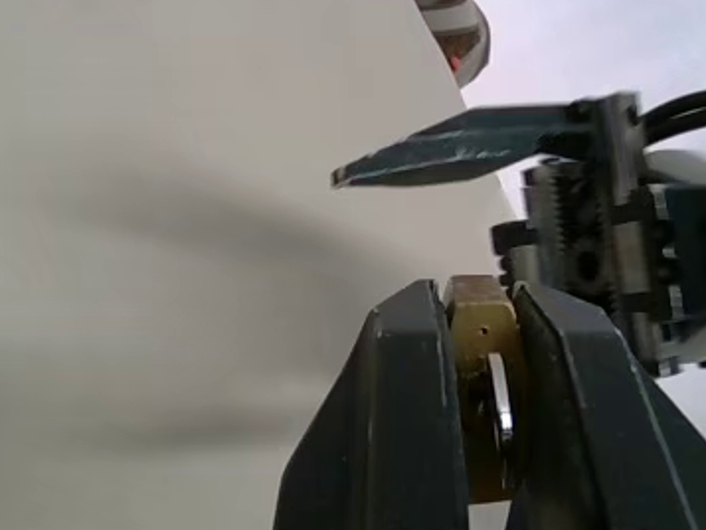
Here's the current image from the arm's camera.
Q1. Give a pixel on the brass padlock, and its distance along the optical axis in inches. Don't guess: give 'NOT_FOUND' if it isn't shown.
A1. 479,374, 3 inches

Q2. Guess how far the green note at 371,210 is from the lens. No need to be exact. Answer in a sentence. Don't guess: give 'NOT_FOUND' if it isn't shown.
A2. NOT_FOUND

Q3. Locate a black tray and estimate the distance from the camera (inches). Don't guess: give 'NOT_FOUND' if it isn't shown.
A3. NOT_FOUND

